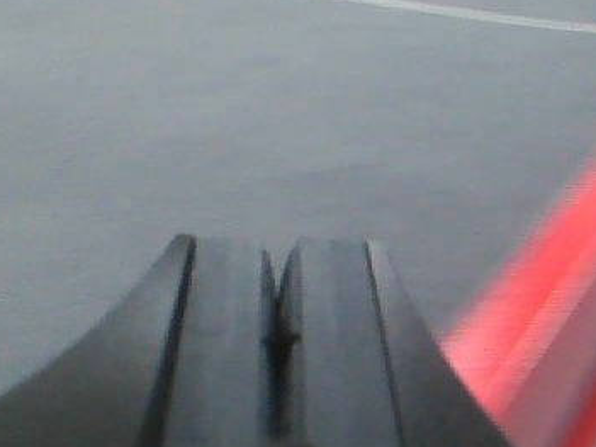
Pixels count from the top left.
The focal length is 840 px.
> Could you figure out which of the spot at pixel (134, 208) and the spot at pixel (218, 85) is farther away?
The spot at pixel (218, 85)
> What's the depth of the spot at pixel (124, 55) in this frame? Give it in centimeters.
70.3 centimeters
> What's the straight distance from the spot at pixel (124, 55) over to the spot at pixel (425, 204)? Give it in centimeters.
35.2 centimeters
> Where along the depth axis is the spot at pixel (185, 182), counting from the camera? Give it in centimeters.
48.5 centimeters
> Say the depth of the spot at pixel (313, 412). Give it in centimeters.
8.7 centimeters
